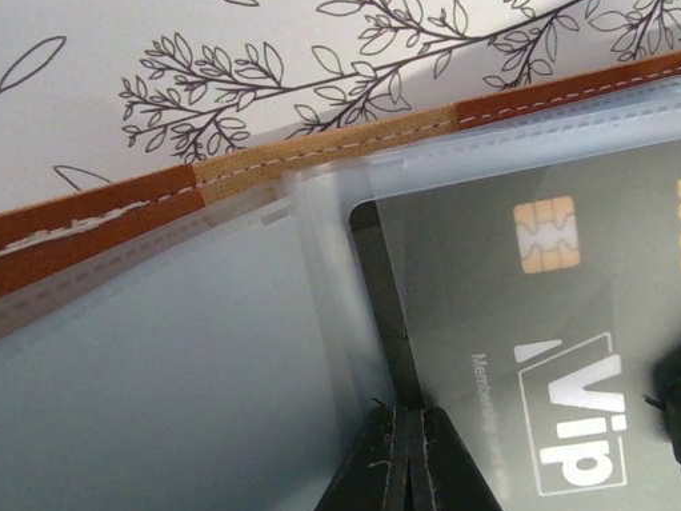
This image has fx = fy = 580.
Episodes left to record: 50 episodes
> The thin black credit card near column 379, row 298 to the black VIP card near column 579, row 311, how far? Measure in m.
Approx. 0.031 m.
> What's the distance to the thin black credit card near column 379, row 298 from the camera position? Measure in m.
Approx. 0.087 m.
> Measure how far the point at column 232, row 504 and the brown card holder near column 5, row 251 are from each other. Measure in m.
Approx. 0.048 m.
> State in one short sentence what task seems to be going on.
The gripper seems to be putting a card into a clear sleeve or taking it out.
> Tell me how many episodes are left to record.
50 episodes
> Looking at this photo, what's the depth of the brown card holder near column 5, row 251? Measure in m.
Approx. 0.081 m.
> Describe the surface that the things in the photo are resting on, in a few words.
White surface with a leafy branch pattern
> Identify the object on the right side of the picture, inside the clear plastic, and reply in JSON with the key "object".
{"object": "VIP membership card"}
